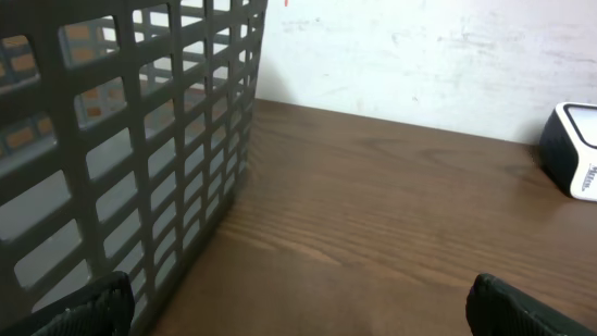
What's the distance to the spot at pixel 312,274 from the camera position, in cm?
30.7 cm, roughly.
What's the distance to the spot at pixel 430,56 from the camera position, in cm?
53.2 cm, roughly.
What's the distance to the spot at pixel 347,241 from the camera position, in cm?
34.4 cm, roughly.
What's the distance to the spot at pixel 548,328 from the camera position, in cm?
6.7 cm, roughly.
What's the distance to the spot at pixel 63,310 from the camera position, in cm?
7.1 cm, roughly.
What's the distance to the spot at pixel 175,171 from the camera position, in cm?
20.4 cm, roughly.
